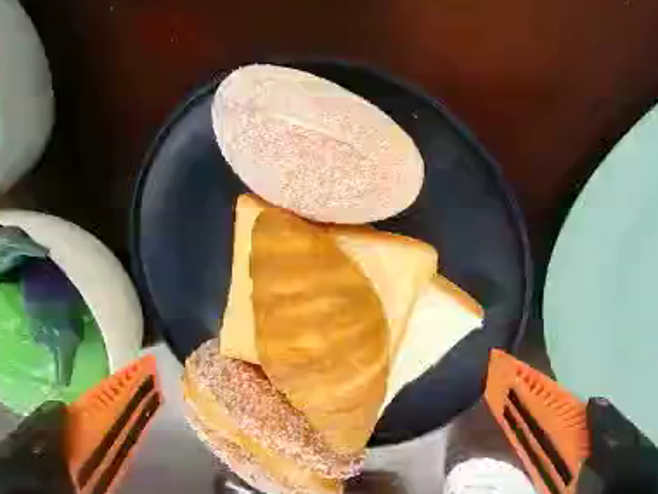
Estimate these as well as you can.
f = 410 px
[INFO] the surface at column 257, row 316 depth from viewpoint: 8.1 inches
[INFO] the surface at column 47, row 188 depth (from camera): 12.2 inches
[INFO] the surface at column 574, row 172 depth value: 8.4 inches
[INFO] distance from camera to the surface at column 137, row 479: 15.7 inches
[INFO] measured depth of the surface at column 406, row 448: 11.7 inches
